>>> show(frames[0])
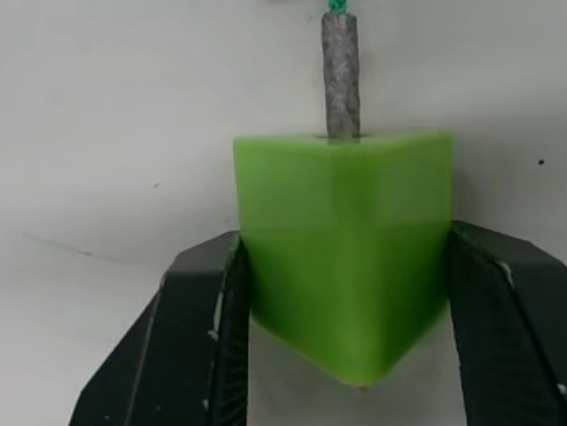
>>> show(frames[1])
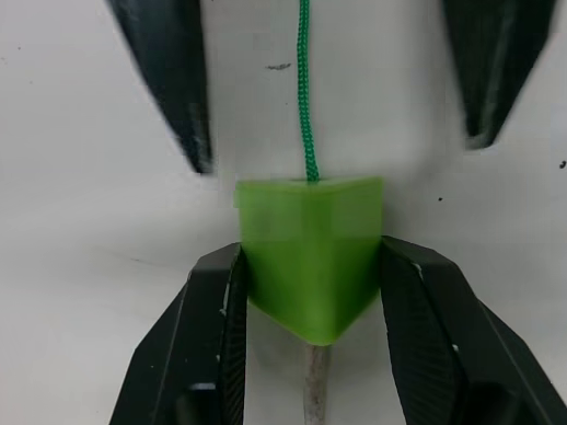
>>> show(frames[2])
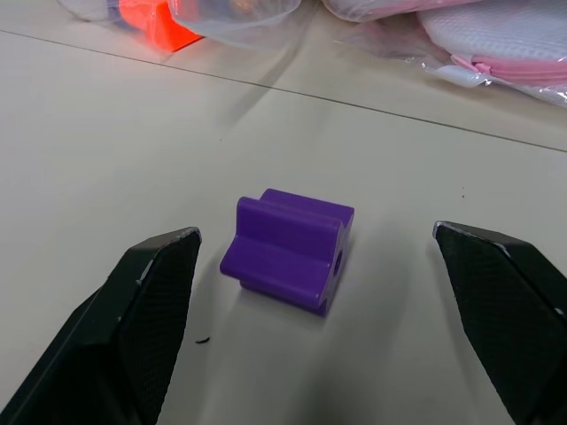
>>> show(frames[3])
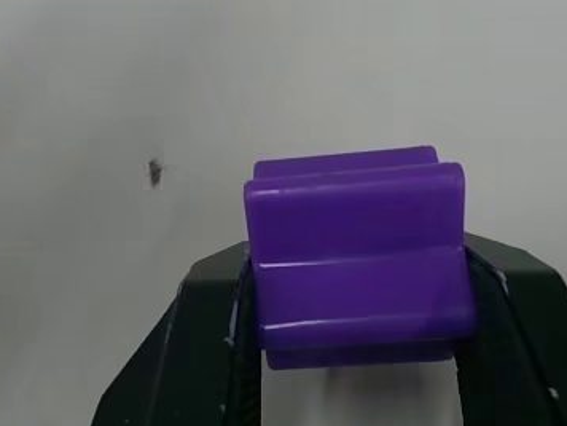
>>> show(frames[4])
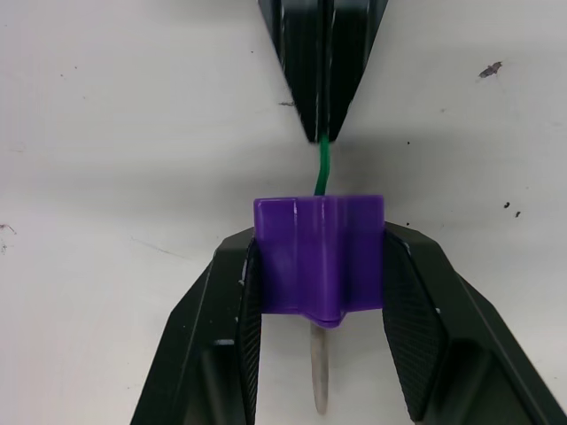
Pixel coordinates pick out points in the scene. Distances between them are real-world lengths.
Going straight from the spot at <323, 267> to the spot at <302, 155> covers 0.037 meters.
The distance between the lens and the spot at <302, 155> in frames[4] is 0.102 meters.
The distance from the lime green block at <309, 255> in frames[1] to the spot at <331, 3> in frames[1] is 0.062 meters.
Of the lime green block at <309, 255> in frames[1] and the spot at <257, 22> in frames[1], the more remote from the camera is the spot at <257, 22> in frames[1].
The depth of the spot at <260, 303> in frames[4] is 0.084 meters.
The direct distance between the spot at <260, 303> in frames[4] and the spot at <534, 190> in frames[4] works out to 0.087 meters.
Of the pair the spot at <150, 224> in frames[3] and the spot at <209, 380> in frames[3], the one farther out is the spot at <150, 224> in frames[3].
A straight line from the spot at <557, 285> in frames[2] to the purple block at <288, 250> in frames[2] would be 0.059 meters long.
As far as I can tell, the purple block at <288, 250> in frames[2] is 0.096 meters from the camera.
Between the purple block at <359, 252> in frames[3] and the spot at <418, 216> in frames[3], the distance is 0.009 meters.
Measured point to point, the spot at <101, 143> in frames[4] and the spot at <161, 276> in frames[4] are 0.044 meters apart.
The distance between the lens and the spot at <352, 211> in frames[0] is 0.079 meters.
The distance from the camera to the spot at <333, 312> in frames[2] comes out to 0.102 meters.
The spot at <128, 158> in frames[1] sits 0.102 meters from the camera.
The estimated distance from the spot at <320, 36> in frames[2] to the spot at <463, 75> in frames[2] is 0.104 meters.
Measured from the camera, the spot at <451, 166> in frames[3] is 0.082 meters away.
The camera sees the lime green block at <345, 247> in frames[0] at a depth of 0.080 meters.
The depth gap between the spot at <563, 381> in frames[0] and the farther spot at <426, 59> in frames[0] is 0.036 meters.
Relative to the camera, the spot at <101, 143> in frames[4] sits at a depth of 0.105 meters.
